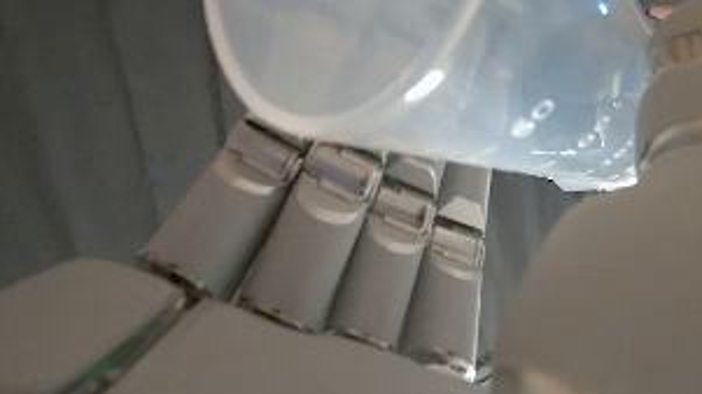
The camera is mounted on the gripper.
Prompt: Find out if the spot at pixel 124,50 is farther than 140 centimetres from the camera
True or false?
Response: False

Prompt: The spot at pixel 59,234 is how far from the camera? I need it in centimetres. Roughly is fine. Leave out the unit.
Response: 60

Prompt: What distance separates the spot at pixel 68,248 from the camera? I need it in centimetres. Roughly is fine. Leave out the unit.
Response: 60

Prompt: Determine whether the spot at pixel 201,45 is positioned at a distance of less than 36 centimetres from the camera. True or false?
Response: False

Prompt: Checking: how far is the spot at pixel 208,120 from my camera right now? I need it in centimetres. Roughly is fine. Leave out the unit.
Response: 63

